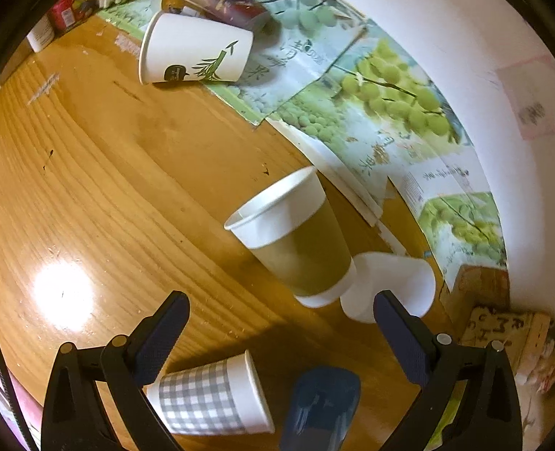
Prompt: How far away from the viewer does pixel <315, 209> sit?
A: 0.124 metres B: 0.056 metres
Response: A: 0.124 metres

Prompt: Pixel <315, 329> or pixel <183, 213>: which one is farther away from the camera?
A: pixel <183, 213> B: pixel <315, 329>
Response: B: pixel <315, 329>

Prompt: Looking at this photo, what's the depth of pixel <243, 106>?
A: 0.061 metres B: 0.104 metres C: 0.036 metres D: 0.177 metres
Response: D: 0.177 metres

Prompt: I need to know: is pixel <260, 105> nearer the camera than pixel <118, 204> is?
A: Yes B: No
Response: B: No

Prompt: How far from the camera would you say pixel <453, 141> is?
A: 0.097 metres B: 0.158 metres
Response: B: 0.158 metres

